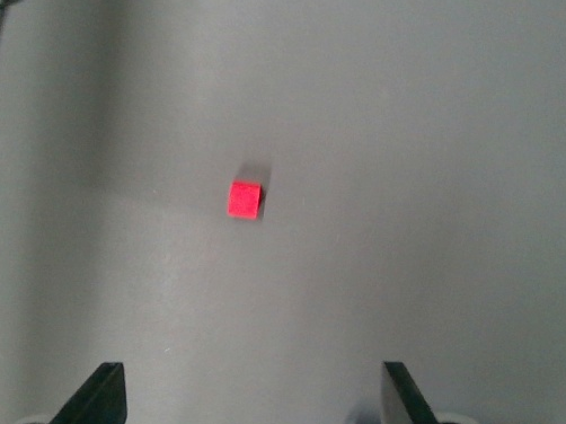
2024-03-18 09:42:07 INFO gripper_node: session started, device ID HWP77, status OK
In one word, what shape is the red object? Cube
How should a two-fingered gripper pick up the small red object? Line the fingers up with two opposite flat sides and close them gently.
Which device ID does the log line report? Device ID HWP77
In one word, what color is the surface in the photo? Gray
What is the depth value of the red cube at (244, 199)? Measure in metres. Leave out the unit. 0.539
